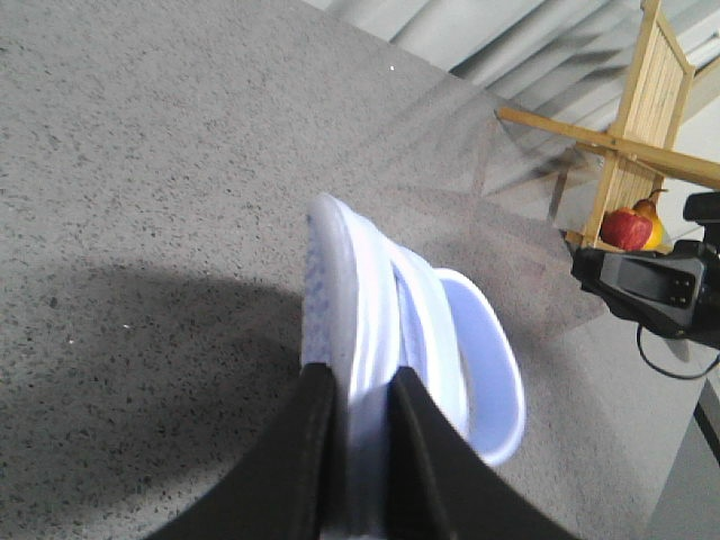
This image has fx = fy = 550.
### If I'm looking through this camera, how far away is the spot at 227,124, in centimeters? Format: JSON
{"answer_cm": 39.2}

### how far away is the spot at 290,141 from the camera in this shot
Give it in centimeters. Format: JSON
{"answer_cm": 44.2}

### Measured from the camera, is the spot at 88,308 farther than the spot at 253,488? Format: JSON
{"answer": true}

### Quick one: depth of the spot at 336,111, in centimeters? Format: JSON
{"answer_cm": 52.1}

